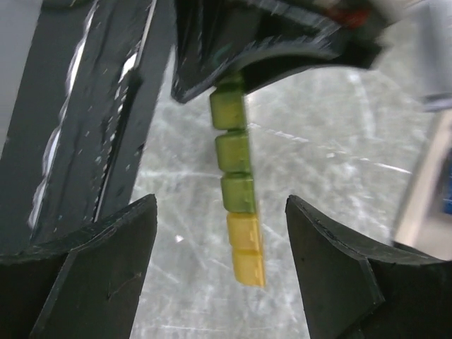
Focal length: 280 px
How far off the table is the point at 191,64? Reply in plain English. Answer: Its height is 19.2 centimetres.
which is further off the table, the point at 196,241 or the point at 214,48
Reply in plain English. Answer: The point at 214,48 is higher.
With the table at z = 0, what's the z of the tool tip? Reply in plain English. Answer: The drop is 22.1 centimetres.
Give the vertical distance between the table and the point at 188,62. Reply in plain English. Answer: It's 18.9 centimetres up.
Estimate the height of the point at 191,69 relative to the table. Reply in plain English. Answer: Its height is 19.0 centimetres.
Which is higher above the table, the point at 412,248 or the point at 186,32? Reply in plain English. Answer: It's the point at 186,32.
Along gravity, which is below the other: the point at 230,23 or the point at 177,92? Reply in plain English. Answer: It's the point at 177,92.
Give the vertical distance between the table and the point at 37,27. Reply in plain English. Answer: Its height is 0.0 centimetres.
